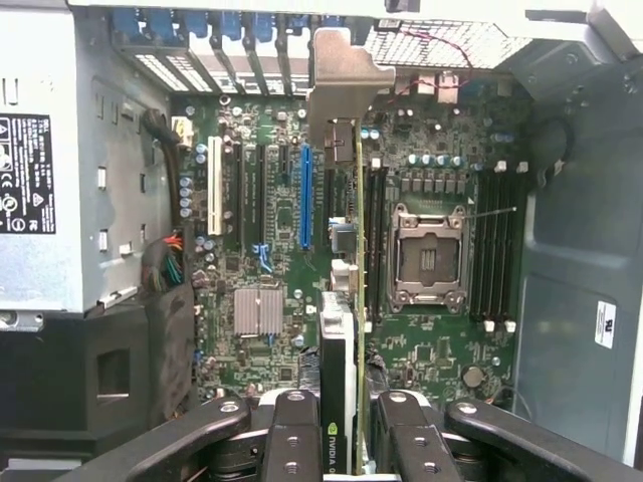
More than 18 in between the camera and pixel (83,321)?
no
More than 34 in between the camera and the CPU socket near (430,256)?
no
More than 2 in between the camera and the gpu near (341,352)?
yes
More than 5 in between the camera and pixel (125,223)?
yes
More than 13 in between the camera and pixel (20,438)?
no
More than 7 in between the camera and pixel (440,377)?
yes
